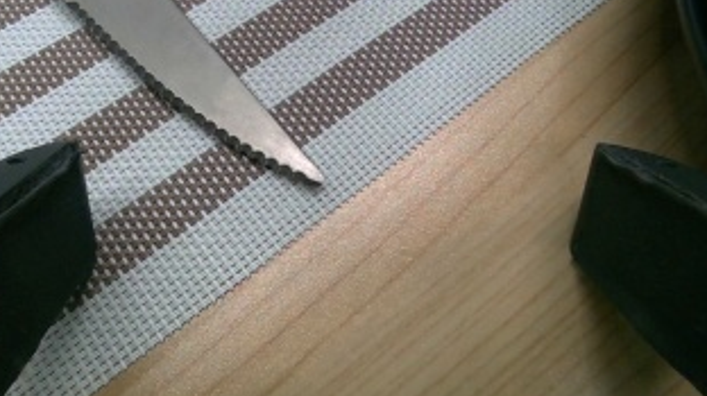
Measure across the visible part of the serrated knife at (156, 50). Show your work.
Physical size ≈ 1.7 cm
Edge pixels: (136, 69), (190, 21)
Size in pixels = √((190 - 136)² + (69 - 21)²) = 72 px
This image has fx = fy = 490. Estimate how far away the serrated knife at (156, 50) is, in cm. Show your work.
Depth = focal length · physical size / size in pixels = 490 · 1.7 / 72 = 11.6 cm
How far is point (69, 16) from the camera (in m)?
0.12
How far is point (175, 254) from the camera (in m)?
0.10
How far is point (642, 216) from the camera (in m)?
0.07
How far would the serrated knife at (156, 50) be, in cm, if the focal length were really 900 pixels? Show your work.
Depth = focal length · physical size / size in pixels = 900 · 1.7 / 72 = 21.2 cm
